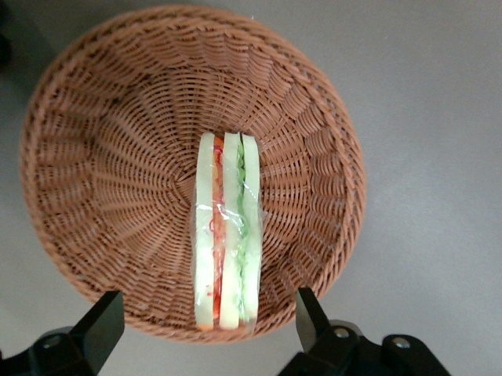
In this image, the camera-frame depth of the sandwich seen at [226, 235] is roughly 217 millimetres.
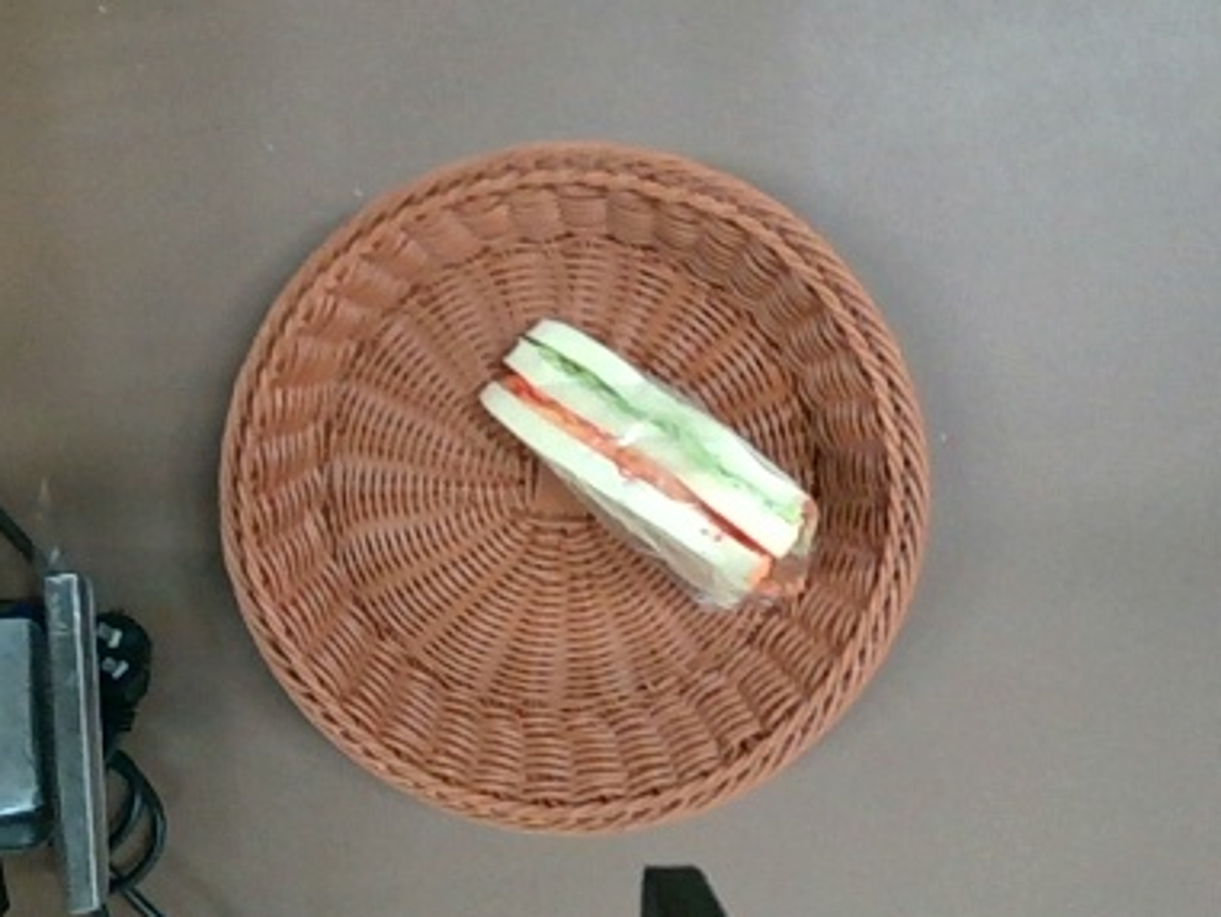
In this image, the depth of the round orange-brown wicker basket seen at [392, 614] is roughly 574 millimetres.
